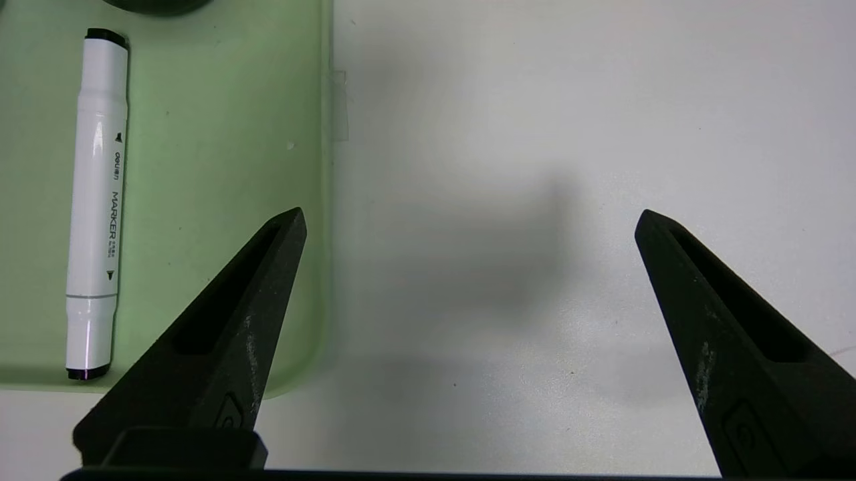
| physical length of the white marker located at 102,104 | 15.1 cm |
| dist the green tray located at 227,145 to the white marker located at 102,104 | 5.3 cm |
